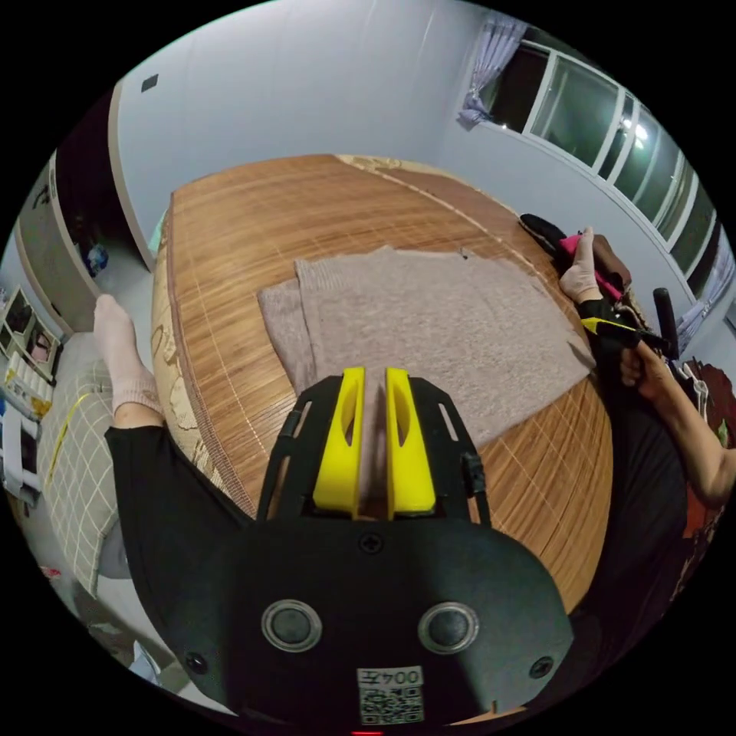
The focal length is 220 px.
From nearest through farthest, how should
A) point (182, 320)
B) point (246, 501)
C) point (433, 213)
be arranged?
1. point (246, 501)
2. point (182, 320)
3. point (433, 213)

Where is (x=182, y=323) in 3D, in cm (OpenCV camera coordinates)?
(-29.1, -7.9, 25.1)

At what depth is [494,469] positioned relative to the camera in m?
0.240

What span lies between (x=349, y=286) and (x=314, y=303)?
63 millimetres

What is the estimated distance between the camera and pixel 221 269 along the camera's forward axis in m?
0.315

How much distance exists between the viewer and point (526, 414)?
0.278m

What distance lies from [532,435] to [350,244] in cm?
48.7

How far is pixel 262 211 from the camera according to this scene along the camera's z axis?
44.2cm

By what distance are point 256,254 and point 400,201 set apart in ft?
1.793

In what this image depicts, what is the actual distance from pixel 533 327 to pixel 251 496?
1.817ft

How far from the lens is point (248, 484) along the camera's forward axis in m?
0.186

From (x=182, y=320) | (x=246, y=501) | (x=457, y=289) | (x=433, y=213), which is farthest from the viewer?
(x=433, y=213)

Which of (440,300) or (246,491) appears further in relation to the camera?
(440,300)

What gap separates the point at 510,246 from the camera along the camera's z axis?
0.607 m

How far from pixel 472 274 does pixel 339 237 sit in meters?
0.303

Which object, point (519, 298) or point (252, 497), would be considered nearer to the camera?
point (252, 497)

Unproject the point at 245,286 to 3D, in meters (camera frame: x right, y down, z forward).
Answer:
(-0.209, -0.146, 0.304)

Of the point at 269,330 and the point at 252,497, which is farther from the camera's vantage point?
the point at 269,330

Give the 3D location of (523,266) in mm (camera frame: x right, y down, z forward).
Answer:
(485, -349, 544)

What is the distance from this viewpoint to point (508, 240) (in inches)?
25.33

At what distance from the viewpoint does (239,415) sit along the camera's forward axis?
0.707ft

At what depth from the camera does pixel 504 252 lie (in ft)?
1.831

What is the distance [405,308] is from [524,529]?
0.365m
